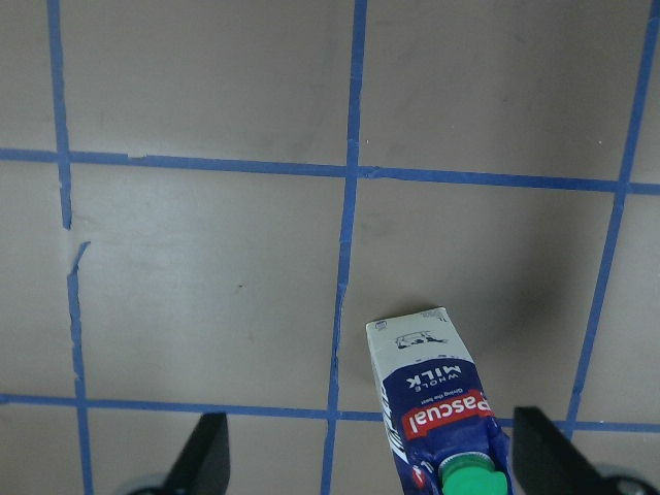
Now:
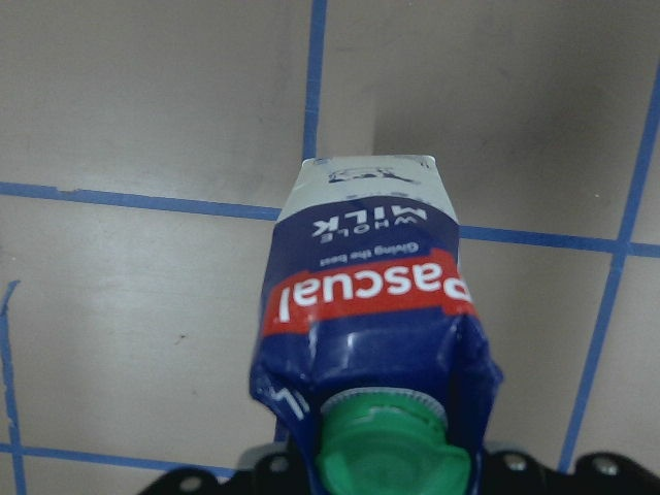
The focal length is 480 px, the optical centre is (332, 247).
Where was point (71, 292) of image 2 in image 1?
[138, 250]
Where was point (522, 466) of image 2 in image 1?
on the gripper
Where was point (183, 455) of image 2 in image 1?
[239, 398]
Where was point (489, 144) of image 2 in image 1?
[506, 104]
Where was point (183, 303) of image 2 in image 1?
[240, 256]
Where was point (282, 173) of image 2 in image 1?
[329, 134]
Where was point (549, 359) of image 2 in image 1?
[560, 291]
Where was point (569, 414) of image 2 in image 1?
[579, 339]
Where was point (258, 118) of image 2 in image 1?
[309, 85]
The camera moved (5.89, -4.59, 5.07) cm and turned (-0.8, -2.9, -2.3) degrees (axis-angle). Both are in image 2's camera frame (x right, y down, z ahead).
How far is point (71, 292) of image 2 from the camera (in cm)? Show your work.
Same point in image 1: (138, 250)
Lens distortion: small
Corrected for the turn = (138, 250) rotated by (0.8, 2.9, 2.3) degrees = (166, 236)
Shift in x = 166 - 71 = 95 px
Pixels from centre = 166 - 332 = -166 px
Depth = (focal length · move right - pixels from centre · move ahead) / shift = (480 · 5.89 - (-166) · 5.07) / 95 = (2827.2 - (-841.62)) / 95 = 3668.82 / 95 = 38.6 cm
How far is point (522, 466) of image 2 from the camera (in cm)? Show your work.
Same point in image 1: it moves with the camera, so can't triangulate
Depth by eye ≈ 10.5 cm
